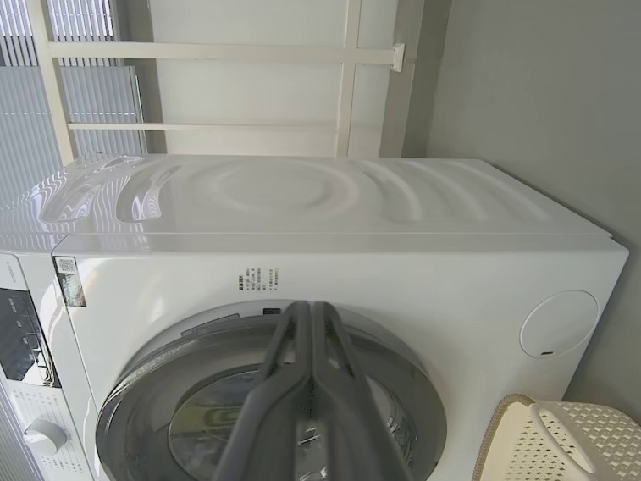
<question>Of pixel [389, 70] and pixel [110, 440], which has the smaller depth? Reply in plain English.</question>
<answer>Pretty sure it's pixel [110, 440].</answer>
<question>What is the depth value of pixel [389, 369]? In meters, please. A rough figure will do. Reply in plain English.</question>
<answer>Pixel [389, 369] sits about 0.48 m away.</answer>
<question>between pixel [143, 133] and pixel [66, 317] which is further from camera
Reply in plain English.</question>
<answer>Probably pixel [143, 133].</answer>
